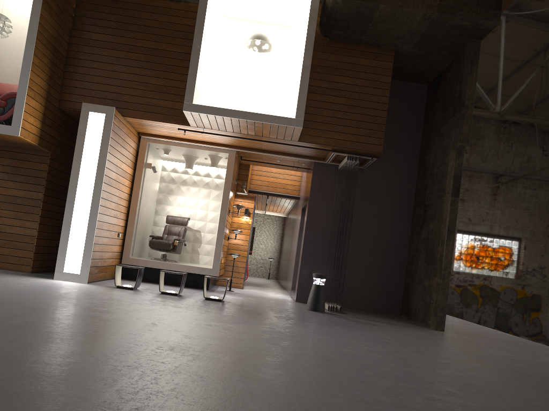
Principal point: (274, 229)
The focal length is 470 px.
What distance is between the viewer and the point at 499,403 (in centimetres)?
356

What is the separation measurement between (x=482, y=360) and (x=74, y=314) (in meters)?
4.59

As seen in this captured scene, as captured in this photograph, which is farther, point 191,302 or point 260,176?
point 260,176

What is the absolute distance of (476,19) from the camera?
7595 mm

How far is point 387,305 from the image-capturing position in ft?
33.2

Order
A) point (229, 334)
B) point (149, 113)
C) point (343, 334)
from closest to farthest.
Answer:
point (229, 334) → point (343, 334) → point (149, 113)

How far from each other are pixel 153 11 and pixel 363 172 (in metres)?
5.24

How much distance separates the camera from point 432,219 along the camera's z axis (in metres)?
9.01

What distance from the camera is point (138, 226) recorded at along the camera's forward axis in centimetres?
1021

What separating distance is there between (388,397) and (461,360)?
2400 millimetres

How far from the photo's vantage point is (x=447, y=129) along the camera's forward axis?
8840 millimetres

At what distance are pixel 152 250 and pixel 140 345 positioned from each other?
7.89 metres

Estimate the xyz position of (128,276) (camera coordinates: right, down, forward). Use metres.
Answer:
(-3.07, 1.01, 10.00)

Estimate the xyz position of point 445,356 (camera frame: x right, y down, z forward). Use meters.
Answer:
(1.97, 1.47, 5.48)

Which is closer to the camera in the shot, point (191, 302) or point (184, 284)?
point (191, 302)

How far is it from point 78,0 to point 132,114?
239 cm

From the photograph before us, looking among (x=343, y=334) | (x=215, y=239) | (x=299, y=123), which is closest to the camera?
(x=343, y=334)

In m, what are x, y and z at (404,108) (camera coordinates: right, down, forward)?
(2.84, -2.64, 10.37)

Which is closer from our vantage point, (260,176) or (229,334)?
(229,334)

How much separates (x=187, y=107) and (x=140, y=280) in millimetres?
3065

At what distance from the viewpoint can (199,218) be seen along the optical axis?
1159cm

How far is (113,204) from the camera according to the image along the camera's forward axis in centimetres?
891

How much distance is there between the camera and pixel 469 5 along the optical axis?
24.9 feet
